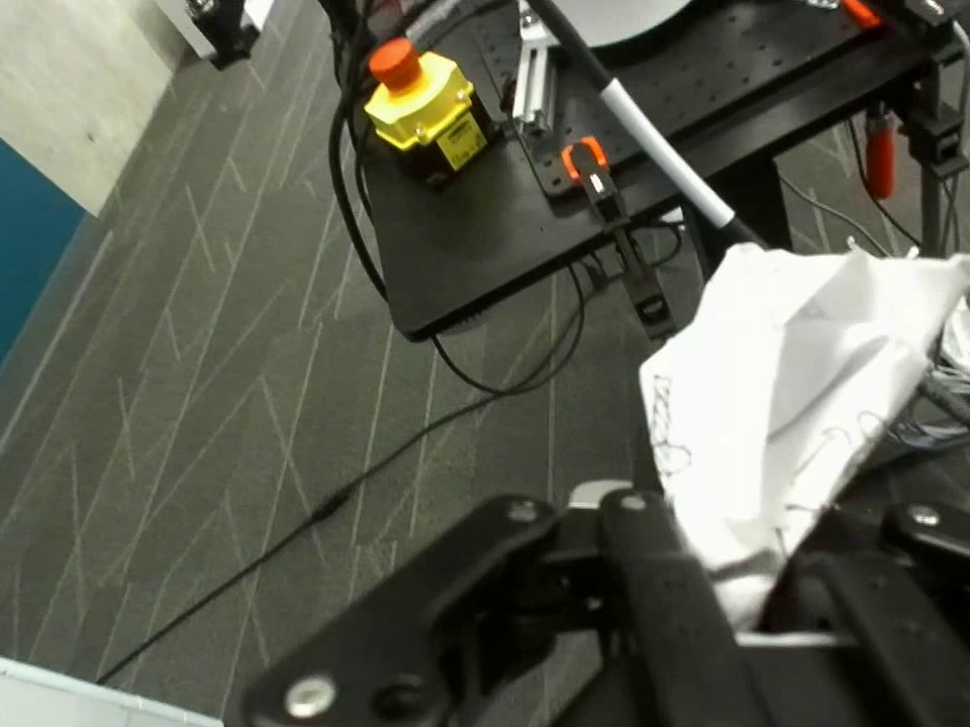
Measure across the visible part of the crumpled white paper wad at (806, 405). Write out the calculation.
Real size ≈ 4.1 cm
Edges: (695, 318), (868, 455)
Size in pixels = √((868 − 695)² + (455 − 318)²) = 221 px
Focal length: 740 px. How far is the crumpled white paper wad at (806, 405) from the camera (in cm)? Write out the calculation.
Depth = focal length × real size ÷ size in pixels = 740 × 4.1 ÷ 221 = 13.7 cm
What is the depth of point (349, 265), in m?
1.89
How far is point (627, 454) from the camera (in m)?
1.28
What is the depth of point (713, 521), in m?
0.12
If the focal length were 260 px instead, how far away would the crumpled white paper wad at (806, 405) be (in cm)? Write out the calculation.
Depth = focal length × real size ÷ size in pixels = 260 × 4.1 ÷ 221 = 4.8 cm
